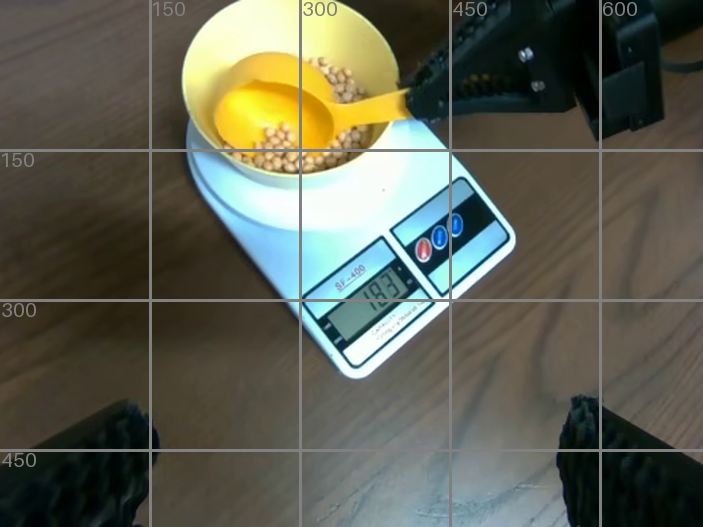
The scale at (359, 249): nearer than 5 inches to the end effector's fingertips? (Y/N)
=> N
